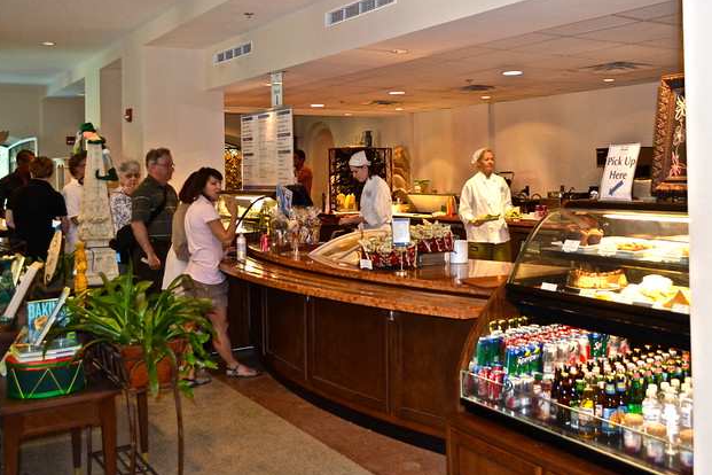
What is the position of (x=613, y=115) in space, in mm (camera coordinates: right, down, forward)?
(3411, -1615, 10250)

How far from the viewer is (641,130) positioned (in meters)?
9.95

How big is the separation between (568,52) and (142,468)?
5.21 m

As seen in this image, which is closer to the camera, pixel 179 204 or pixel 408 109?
pixel 179 204

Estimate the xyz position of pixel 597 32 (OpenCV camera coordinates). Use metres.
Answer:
(1.88, -1.59, 6.04)

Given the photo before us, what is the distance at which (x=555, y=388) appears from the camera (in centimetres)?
286

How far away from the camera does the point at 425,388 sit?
4291mm

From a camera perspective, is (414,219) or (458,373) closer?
(458,373)

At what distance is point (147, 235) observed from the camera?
6325mm

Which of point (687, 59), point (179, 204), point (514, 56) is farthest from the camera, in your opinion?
point (514, 56)

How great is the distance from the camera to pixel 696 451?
183cm

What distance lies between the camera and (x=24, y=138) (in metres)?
15.1

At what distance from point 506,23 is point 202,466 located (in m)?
3.60

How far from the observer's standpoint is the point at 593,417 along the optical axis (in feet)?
8.68

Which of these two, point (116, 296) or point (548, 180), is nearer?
point (116, 296)

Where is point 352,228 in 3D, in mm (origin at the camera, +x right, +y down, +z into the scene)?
(-43, -109, 9805)

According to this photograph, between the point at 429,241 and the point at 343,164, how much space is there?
865 centimetres

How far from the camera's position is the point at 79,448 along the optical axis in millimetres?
3948

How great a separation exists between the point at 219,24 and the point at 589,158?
5508 millimetres

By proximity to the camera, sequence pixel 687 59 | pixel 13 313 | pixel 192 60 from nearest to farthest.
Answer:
pixel 687 59, pixel 13 313, pixel 192 60

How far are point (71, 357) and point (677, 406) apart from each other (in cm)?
221

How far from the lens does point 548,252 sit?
3.18m

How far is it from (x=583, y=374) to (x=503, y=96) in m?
8.76
